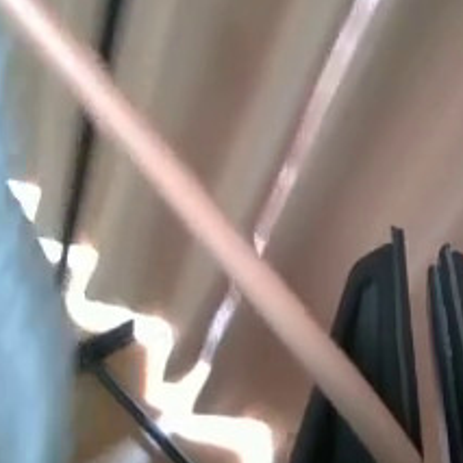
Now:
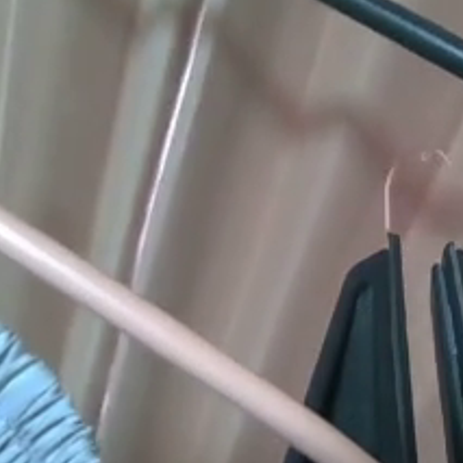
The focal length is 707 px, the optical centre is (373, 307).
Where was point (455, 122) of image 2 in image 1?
out of view
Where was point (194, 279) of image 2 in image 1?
[378, 134]
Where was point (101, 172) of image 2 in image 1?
out of view
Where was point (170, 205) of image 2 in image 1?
[369, 42]
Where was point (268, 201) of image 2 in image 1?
out of view
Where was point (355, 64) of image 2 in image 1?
out of view
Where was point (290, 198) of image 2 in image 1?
out of view
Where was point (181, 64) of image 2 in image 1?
out of view
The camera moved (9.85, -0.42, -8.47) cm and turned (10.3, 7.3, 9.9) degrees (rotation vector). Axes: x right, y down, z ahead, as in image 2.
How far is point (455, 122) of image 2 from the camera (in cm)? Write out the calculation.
Match in image 1: out of view, so can't triangulate
Depth by eye ≈ 61.4 cm
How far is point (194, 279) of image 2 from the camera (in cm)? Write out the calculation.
Match in image 1: (378, 134)
Lens distortion: small
With the camera's turn undone = (378, 134) rotated by (-10.3, -7.3, -9.9) degrees = (270, 272)
Disparity in x = 270 - 194 = 76 px
Pixels from centre = 270 - 373 = -103 px
Depth = (focal length * move right - pixels from centre * move ahead) / disparity = (707 * 9.85 - (-103) * (-8.47)) / 76 = (6963.95 - 872.41) / 76 = 6091.54 / 76 = 80.2 cm
